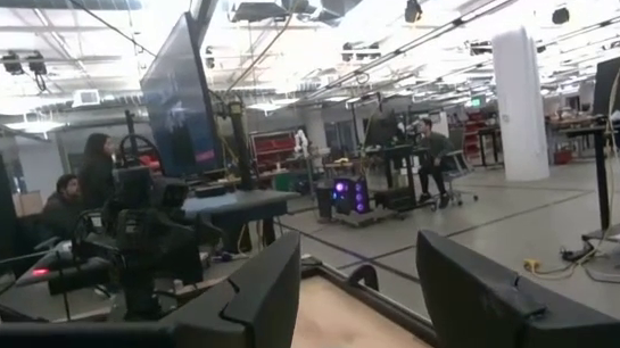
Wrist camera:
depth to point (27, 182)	4.9 metres.
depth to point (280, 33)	5.2 metres.
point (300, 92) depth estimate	5.8 metres.
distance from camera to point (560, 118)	5.3 metres.
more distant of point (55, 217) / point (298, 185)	Point (298, 185).
